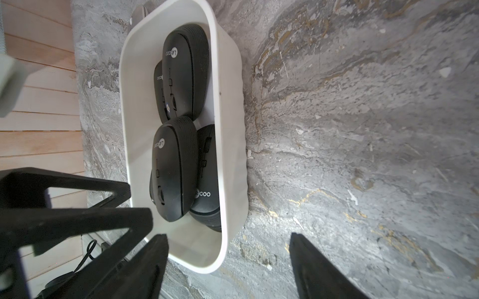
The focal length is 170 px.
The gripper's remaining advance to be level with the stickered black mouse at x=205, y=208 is 5.5 cm.
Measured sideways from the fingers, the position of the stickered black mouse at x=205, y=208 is 2.4 cm left.
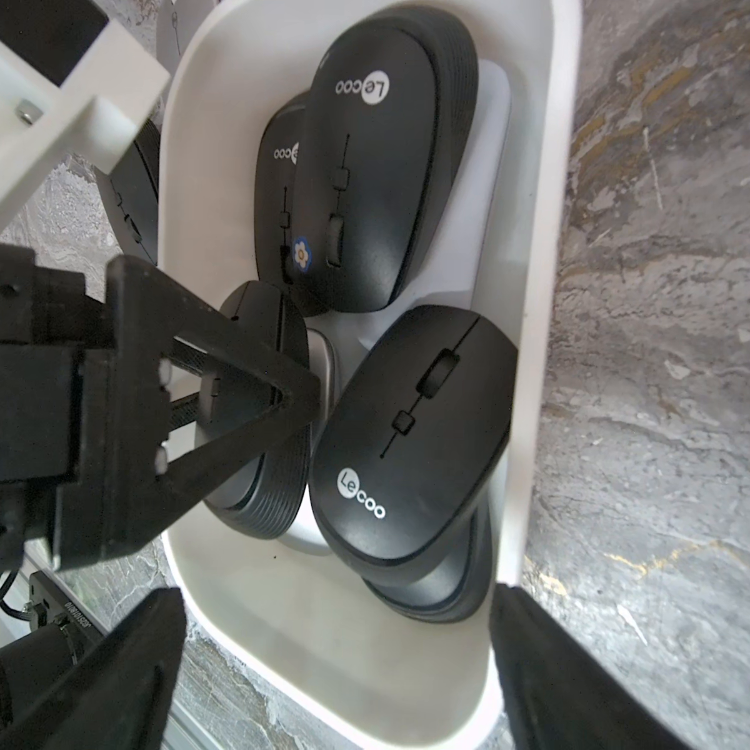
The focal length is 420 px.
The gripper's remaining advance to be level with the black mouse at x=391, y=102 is 9.0 cm.
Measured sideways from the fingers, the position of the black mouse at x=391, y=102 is 1.5 cm right.
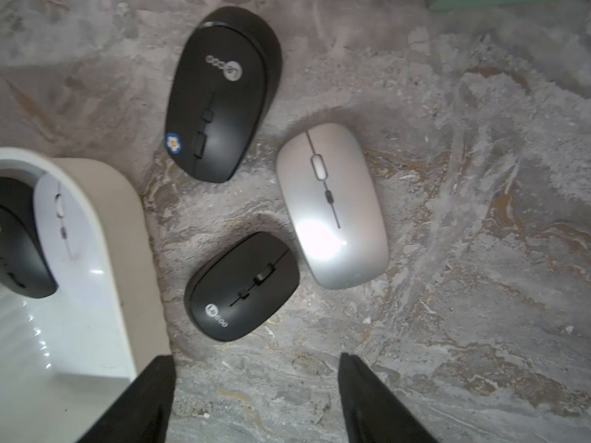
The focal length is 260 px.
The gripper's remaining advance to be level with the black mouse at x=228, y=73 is 10.4 cm.
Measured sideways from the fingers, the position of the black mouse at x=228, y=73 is 1.9 cm left.
